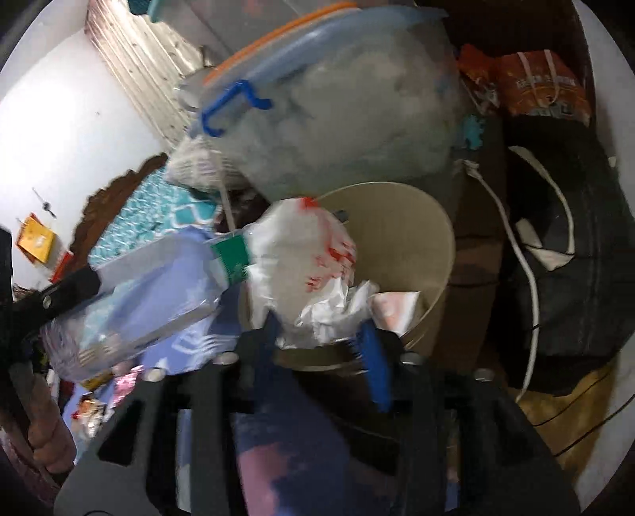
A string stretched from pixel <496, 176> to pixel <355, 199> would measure three hundred ninety-eight millimetres.
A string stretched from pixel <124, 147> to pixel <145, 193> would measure six hundred thirty-eight millimetres.
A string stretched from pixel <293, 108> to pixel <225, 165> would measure three hundred twenty-one millimetres.
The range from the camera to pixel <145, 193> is one thousand six hundred ninety-nine millimetres.
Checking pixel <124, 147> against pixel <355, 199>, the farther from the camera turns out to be pixel <124, 147>.
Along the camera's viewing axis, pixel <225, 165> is five hundred twenty-two millimetres out.
